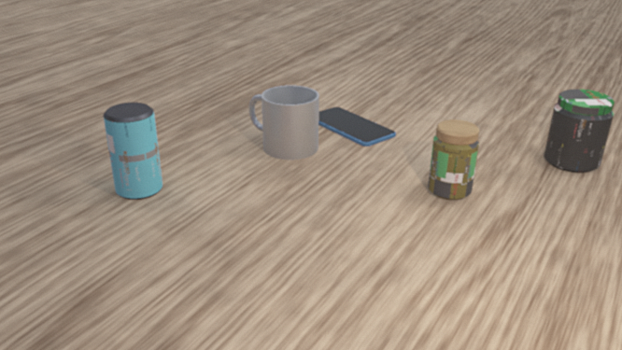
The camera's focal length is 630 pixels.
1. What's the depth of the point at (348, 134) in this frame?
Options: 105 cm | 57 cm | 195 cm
105 cm
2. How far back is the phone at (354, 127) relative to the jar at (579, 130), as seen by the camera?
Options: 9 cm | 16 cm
16 cm
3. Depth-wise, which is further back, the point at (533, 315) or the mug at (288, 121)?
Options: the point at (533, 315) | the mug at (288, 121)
the mug at (288, 121)
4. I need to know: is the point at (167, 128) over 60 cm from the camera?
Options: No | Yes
Yes
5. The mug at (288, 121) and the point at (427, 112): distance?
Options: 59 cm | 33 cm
33 cm
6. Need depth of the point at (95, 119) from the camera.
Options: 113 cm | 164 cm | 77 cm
113 cm
